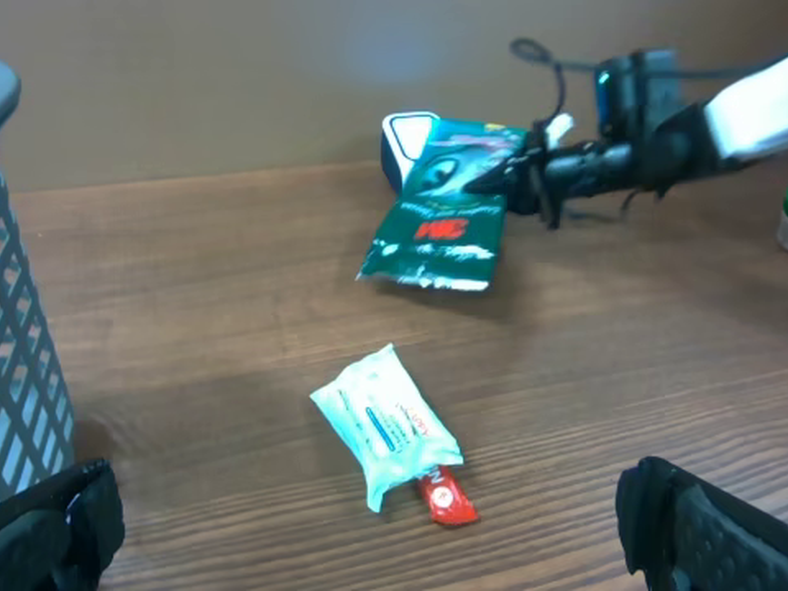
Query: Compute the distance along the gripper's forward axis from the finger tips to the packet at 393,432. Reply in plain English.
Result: The packet at 393,432 is 245 mm ahead.
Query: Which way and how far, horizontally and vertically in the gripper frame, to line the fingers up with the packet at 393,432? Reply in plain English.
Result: You'd move 11 mm to the right and 196 mm down.
